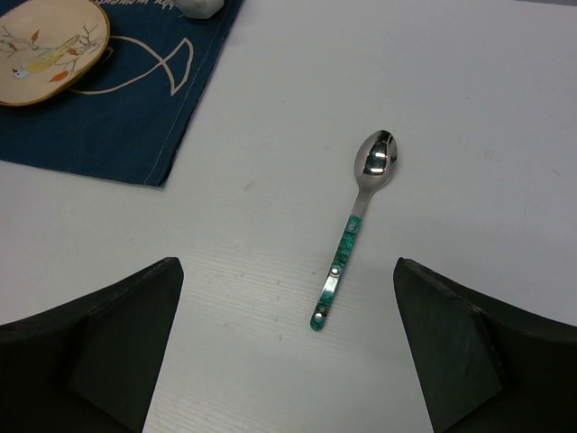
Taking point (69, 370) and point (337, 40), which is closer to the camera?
point (69, 370)

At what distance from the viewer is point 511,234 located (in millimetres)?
338

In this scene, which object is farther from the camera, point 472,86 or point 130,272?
point 472,86

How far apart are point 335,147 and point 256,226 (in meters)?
0.125

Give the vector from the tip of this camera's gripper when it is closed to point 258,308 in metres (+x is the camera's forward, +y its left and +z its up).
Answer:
(0.189, 0.026, -0.067)

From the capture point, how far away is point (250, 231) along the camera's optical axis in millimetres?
369

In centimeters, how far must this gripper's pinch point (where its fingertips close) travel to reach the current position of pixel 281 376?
20.5

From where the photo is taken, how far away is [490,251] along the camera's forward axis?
0.335 metres

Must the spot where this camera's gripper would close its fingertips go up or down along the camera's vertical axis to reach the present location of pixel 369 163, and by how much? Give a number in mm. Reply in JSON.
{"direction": "up", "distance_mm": 73}

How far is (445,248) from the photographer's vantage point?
0.340 metres

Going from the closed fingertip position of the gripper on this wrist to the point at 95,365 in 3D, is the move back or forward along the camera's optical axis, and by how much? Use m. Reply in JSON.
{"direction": "back", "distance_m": 0.064}

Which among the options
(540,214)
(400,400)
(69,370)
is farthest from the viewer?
(540,214)

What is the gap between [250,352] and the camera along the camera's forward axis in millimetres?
324

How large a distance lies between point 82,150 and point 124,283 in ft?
1.275

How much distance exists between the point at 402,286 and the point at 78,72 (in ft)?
1.632

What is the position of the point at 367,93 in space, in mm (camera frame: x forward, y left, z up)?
(419, -97, 144)

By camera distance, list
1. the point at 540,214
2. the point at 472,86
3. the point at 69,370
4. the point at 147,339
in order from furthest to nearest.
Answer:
the point at 472,86 → the point at 540,214 → the point at 147,339 → the point at 69,370

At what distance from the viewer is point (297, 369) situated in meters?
0.315

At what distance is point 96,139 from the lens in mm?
433

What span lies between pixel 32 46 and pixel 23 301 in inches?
14.49

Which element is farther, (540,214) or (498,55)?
(498,55)

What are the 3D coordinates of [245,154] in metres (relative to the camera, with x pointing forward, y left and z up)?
(0.404, 0.045, 0.069)

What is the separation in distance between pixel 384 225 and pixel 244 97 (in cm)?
22.9

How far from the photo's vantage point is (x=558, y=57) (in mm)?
409

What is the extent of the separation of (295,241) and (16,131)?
393 millimetres

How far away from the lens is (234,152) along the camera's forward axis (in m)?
0.407

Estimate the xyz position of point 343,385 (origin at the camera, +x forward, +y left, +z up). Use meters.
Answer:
(0.306, -0.050, -0.147)
